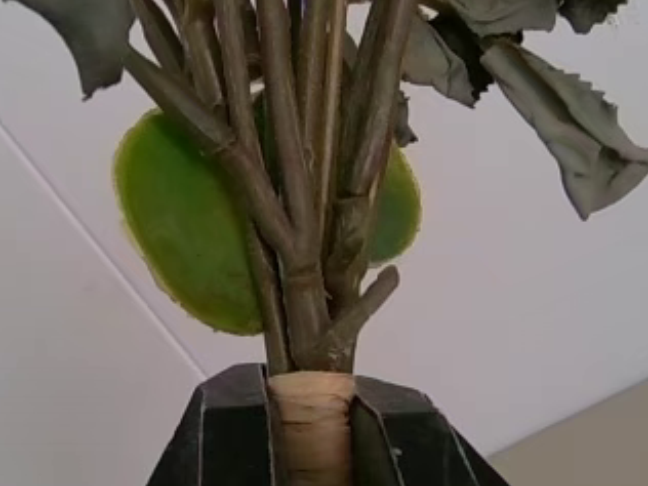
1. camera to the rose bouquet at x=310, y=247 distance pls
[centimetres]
10.1 cm
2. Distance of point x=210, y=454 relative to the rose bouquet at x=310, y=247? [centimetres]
3.4 cm
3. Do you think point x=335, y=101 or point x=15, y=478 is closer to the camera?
point x=335, y=101
